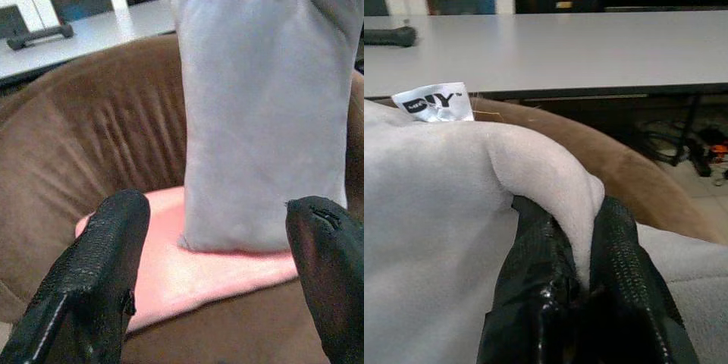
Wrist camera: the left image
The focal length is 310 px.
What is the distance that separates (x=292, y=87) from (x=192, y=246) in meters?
0.272

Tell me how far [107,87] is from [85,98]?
52 millimetres

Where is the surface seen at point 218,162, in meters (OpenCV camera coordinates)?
(0.053, -0.028, 0.435)

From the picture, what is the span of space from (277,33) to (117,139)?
42.3cm

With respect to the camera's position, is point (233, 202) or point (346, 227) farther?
point (233, 202)

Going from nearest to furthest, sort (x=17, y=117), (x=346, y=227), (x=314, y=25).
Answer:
(x=346, y=227) → (x=314, y=25) → (x=17, y=117)

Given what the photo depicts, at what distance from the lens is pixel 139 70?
681 mm

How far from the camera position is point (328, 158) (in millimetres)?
422

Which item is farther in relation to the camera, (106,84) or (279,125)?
(106,84)

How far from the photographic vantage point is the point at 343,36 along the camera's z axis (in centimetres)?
35.5

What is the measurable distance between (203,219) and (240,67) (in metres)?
0.223

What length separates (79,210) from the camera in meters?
0.660

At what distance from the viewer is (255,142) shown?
41.2cm

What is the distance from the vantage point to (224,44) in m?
0.370

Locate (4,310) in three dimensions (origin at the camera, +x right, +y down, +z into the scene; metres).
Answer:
(-0.311, 0.226, 0.547)

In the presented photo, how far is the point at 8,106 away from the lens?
2.078 ft

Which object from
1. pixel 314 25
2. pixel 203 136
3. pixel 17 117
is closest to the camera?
pixel 314 25

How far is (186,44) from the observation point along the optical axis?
1.309ft

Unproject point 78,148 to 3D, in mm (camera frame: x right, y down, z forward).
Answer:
(-219, -71, 659)

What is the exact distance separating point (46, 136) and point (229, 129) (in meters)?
0.400

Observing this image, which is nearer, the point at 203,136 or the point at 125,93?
the point at 203,136

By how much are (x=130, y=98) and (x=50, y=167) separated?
22.2 centimetres

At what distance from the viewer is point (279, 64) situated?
14.45 inches
